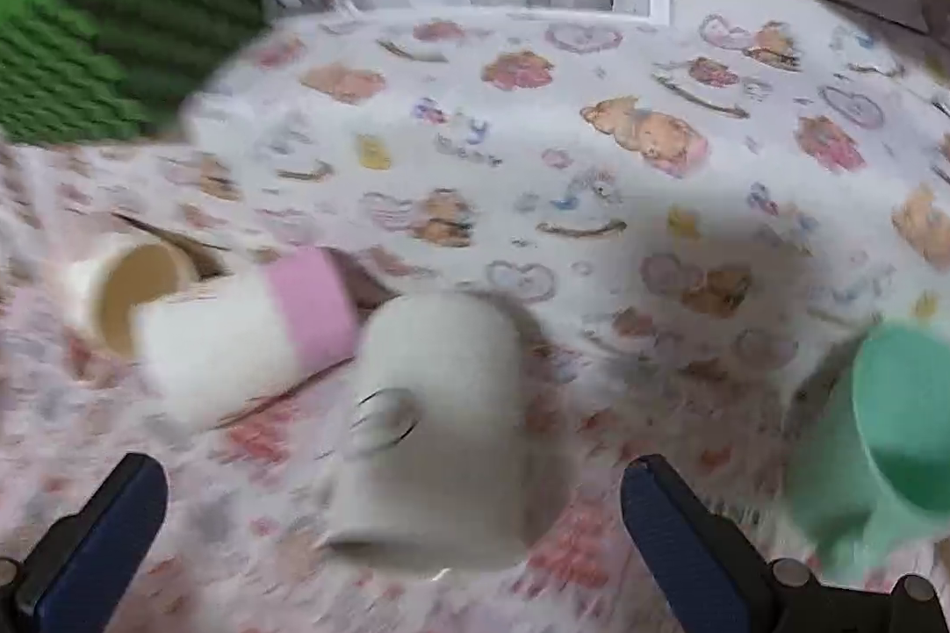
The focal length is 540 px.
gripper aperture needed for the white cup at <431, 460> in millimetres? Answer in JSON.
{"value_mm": 70}
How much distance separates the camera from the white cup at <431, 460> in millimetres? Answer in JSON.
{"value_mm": 183}
